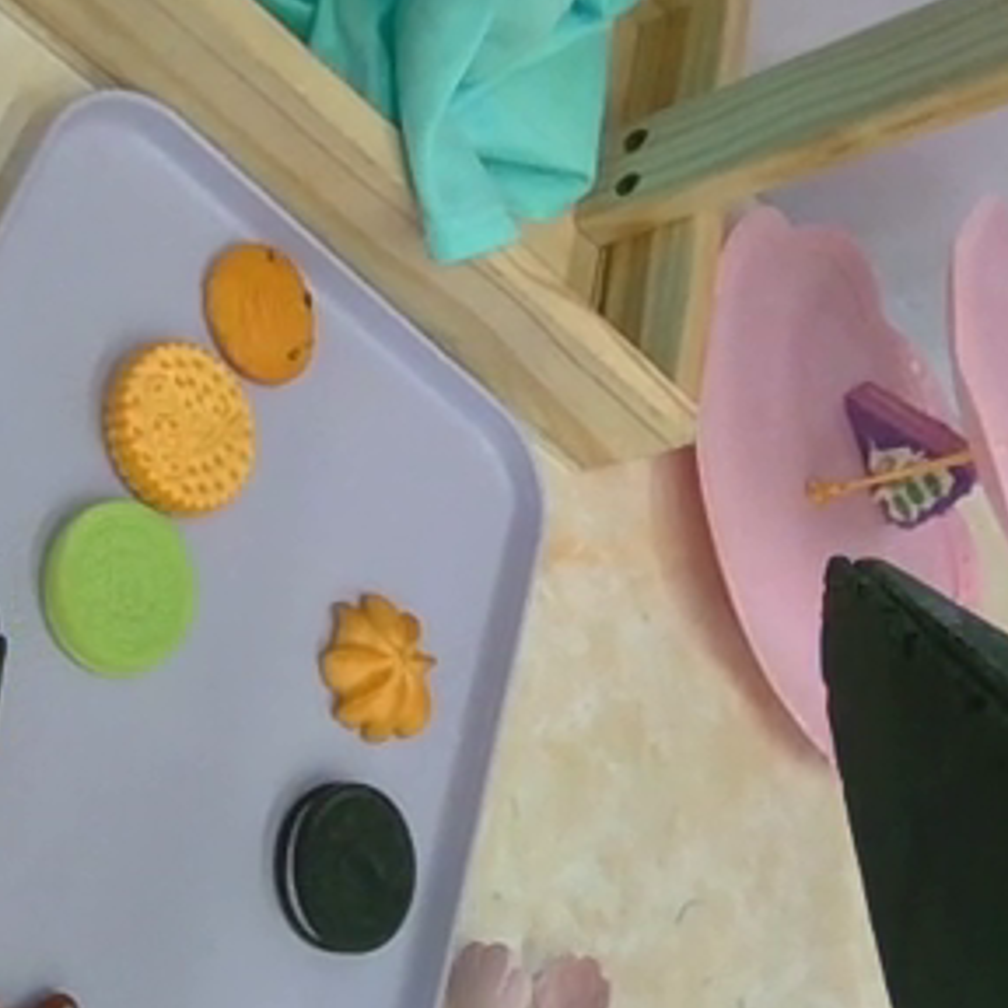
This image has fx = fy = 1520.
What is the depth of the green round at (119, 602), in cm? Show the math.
Real size ≈ 4.5 cm
Edge pixels: (119, 502), (119, 677)
Size in the image = 677 - 502 = 175 px
Distance from the camera = focal length · real size / size in the image = 1520 · 4.5 / 175 = 39.1 cm
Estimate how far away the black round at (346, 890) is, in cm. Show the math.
Real size ≈ 4.5 cm
Edge pixels: (346, 785), (346, 953)
Size in the image = 953 - 785 = 168 px
Distance from the camera = focal length · real size / size in the image = 1520 · 4.5 / 168 = 40.7 cm
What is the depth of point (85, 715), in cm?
38.3
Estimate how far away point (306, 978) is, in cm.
41.5
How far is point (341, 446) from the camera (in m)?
0.47
